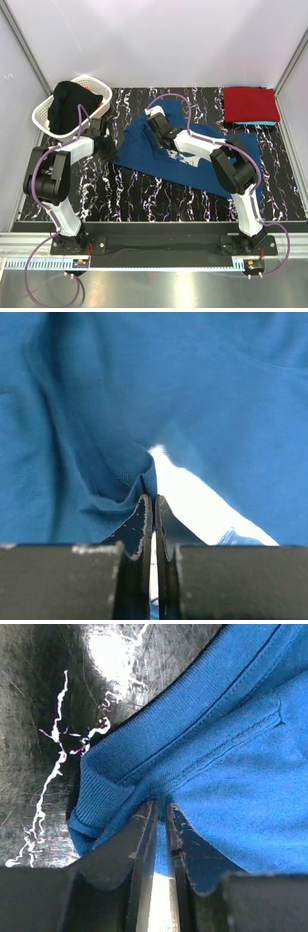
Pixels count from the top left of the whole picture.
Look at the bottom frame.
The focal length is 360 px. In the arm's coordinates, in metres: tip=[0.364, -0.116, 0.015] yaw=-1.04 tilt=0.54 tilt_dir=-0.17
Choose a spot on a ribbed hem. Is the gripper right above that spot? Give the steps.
Ribbed hem: at (105, 800)
Going straight down, the gripper lands at: (157, 812)
Offset right in the image ≈ -0.021 m
Offset up in the image ≈ 0.009 m
Image right, in the arm's axes = (cos(yaw), sin(yaw)) = (cos(-1.04), sin(-1.04)) = (0.506, -0.862)
Image up, in the arm's axes = (-sin(yaw), cos(yaw)) = (0.862, 0.506)
Move = offset right × image right + offset up × image up = -0.021 × (0.506, -0.862) + 0.009 × (0.862, 0.506) = (-0.003, 0.023) m
Target = tip + move = (0.364, -0.116) + (-0.003, 0.023) = (0.361, -0.093) m
Length of the move = √((-0.003)² + 0.023²) = 0.023 m
Lined up (within 0.02 m)? 0.023 ≥ 0.02, so no
